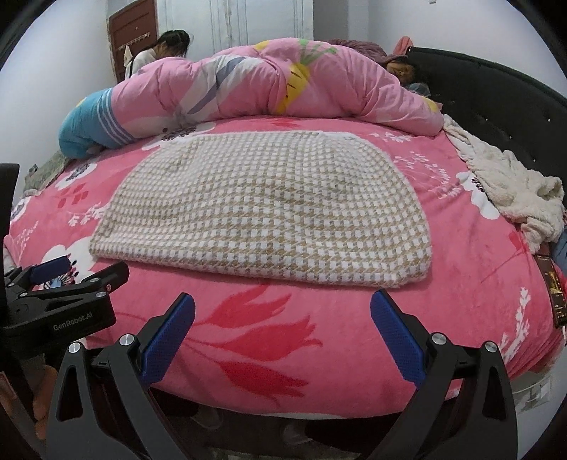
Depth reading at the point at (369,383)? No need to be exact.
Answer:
15 cm.
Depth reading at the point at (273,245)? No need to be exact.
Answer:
22 cm.
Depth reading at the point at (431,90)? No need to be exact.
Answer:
79 cm.
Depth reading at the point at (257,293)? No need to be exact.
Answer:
21 cm.
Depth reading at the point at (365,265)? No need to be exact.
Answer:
21 cm.
